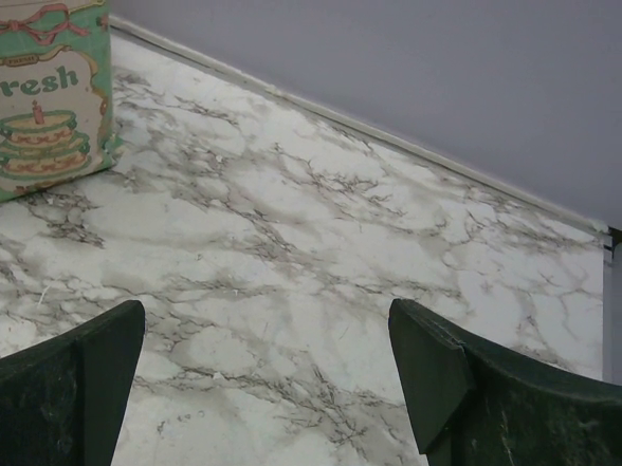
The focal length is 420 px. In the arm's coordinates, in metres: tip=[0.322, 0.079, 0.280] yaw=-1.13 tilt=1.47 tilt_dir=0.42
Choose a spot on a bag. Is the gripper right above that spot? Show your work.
Bag: at (28, 68)
Spot straight below the gripper: (235, 440)
Error right in the image ≈ -0.191 m
Error up in the image ≈ 0.255 m
Image right, in the arm's axes = (cos(yaw), sin(yaw)) = (cos(-1.13), sin(-1.13)) = (0.427, -0.904)
Image up, in the arm's axes = (-sin(yaw), cos(yaw)) = (0.904, 0.427)
Move = error right × image right + error up × image up = -0.191 × (0.427, -0.904) + 0.255 × (0.904, 0.427) = (0.149, 0.282) m
Goal = tip + move = (0.322, 0.079) + (0.149, 0.282) = (0.471, 0.361) m
Length of the move = √(0.149² + 0.282²) = 0.319 m
Lined up (within 0.02 m)? 0.319 ≥ 0.02, so no
